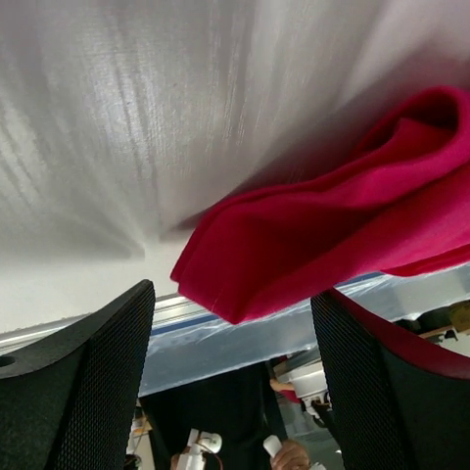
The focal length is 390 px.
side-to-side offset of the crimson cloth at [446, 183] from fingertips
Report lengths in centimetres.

5.9 cm right

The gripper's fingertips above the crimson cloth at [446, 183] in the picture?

no

